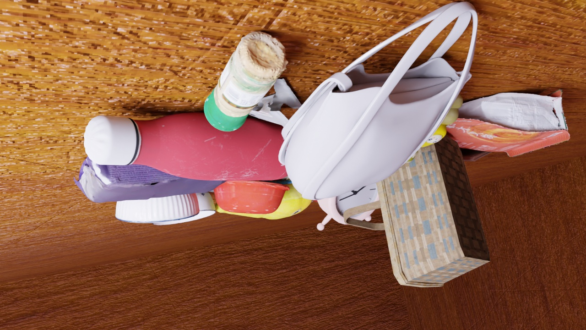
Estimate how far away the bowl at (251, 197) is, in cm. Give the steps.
Edges: (214, 189), (288, 189)
Physical size ≈ 11.9 cm
Size in pixels = 288 - 214 = 74 px
Focal length ≈ 420 px
Depth = focal length × physical size / size in pixels = 420 × 11.9 / 74 = 67.5 cm
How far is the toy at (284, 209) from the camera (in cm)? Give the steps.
Edges: (215, 205), (311, 201)
Physical size ≈ 18.6 cm
Size in pixels = √((311 - 215)² + (205 - 201)²) = 96 px
Depth = focal length × physical size / size in pixels = 420 × 18.6 / 96 = 81.4 cm
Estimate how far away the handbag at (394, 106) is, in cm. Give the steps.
Edges: (278, 160), (477, 25)
Physical size ≈ 23.8 cm
Size in pixels = √((477 - 278)² + (160 - 25)²) = 240 px
Depth = focal length × physical size / size in pixels = 420 × 23.8 / 240 = 41.6 cm
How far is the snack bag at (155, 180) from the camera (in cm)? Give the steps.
Edges: (80, 167), (217, 186)
Physical size ≈ 17.7 cm
Size in pixels = √((217 - 80)² + (186 - 167)²) = 138 px
Depth = focal length × physical size / size in pixels = 420 × 17.7 / 138 = 53.9 cm
